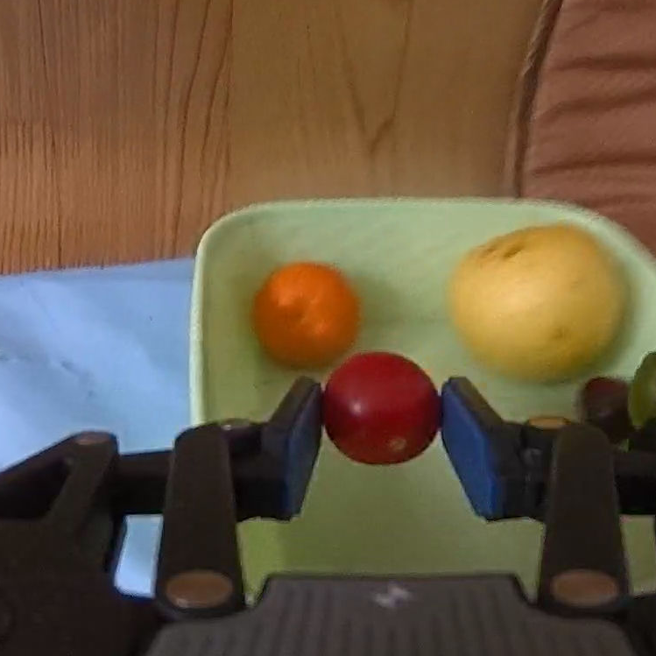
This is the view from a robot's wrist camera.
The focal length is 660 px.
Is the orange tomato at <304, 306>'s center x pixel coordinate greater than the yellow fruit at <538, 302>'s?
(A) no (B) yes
A
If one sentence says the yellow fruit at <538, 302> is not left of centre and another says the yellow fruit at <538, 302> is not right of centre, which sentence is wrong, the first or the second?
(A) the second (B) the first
A
